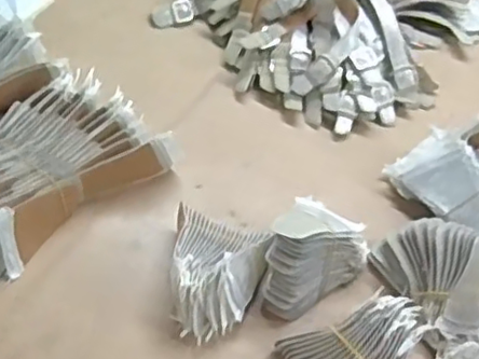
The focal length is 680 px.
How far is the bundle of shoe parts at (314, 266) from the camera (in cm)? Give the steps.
Endpoints: (298, 196), (298, 318)
Real size ≈ 10.9 cm
Size in pixels = 318 - 196 = 122 px
Distance from the camera = focal length * real size / size in pixels = 680 * 10.9 / 122 = 60.8 cm
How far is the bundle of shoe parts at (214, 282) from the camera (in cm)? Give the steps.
Endpoints: (198, 212), (198, 345)
Real size ≈ 11.8 cm
Size in pixels = 345 - 212 = 133 px
Distance from the camera = focal length * real size / size in pixels = 680 * 11.8 / 133 = 60.3 cm
